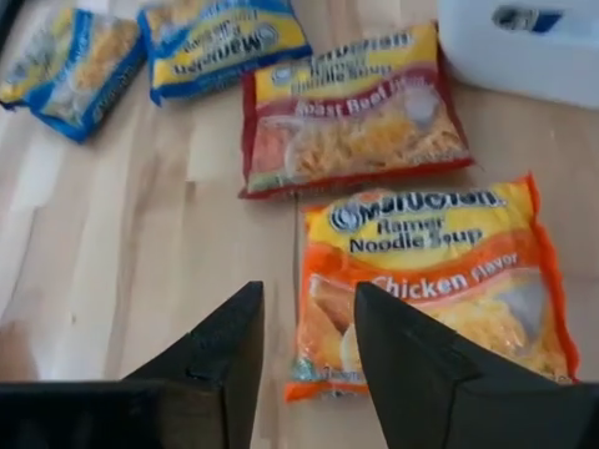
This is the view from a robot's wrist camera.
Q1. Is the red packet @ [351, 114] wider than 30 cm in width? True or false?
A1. False

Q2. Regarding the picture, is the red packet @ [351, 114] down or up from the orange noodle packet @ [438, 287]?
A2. Up

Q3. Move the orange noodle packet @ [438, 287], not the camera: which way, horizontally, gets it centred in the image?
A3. Left

